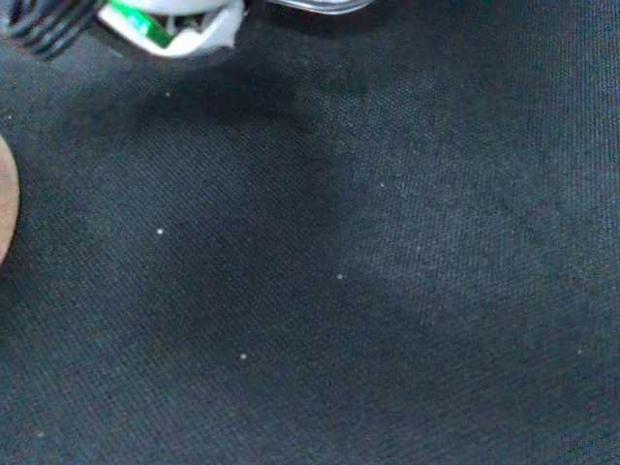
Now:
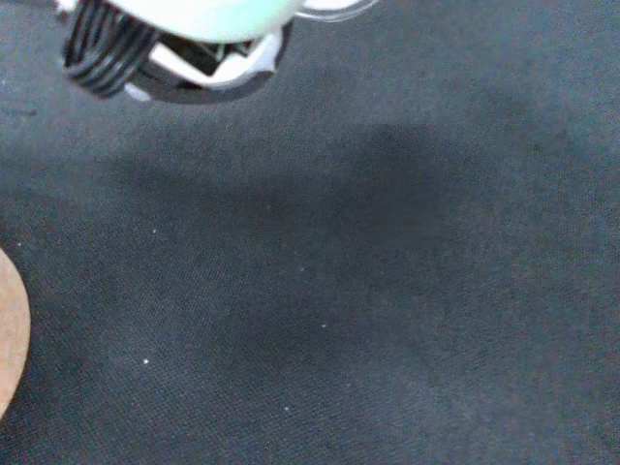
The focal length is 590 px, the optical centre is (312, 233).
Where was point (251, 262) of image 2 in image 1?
[284, 120]
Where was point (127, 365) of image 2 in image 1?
[137, 237]
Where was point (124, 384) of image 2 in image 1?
[133, 258]
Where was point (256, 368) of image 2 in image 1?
[297, 234]
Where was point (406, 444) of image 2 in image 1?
[500, 310]
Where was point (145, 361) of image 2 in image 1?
[159, 232]
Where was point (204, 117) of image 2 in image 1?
out of view
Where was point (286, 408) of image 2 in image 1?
[339, 277]
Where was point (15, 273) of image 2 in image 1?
[0, 140]
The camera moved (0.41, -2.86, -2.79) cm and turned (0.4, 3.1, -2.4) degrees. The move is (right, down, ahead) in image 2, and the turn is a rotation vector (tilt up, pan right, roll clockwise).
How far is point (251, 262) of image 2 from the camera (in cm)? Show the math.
In image 1: (284, 120)
Lens distortion: small
Corrected for the turn = (284, 120) rotated by (-0.4, -3.1, 2.4) degrees = (257, 122)
Disparity in y = 122 - 262 = -140 px
Pixels from centre = 122 - 233 = -111 px
Depth = (focal length · move down - pixels from centre · move ahead) / disparity = (590 · (-2.86) - (-111) · (-2.79)) / (-140) = (-1687.4 - 309.69) / (-140) = -1997.09 / (-140) = 14.3 cm
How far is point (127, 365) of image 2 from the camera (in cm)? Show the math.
In image 1: (137, 237)
Lens distortion: small
Corrected for the turn = (137, 237) rotated by (-0.4, -3.1, 2.4) degrees = (102, 233)
Disparity in y = 233 - 365 = -132 px
Pixels from centre = 233 - 233 = 0 px
Depth = (focal length · move down - pixels from centre · move ahead) / disparity = (590 · (-2.86) - 0 · (-2.79)) / (-132) = (-1687.4 - 0) / (-132) = -1687.4 / (-132) = 12.8 cm
